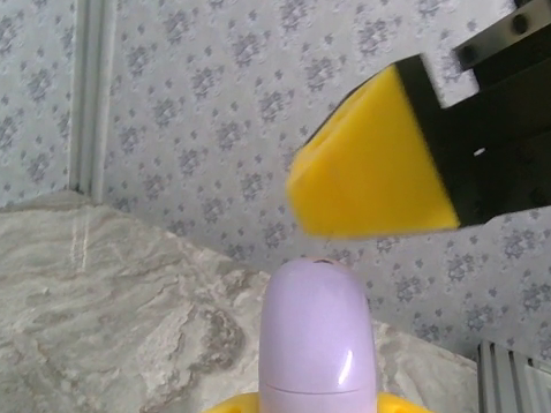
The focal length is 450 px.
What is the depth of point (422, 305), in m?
0.714
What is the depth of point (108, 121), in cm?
76.8
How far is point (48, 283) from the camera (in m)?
0.535
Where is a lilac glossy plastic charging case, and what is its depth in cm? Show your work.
Location: (317, 345)
Edge pixels: (259, 388), (376, 388)
Apparent span = 376 - 259 = 117 px
Real span ≈ 1.9 cm
Distance = focal length * real span / apparent span = 450 * 1.9 / 117 = 7.3 cm
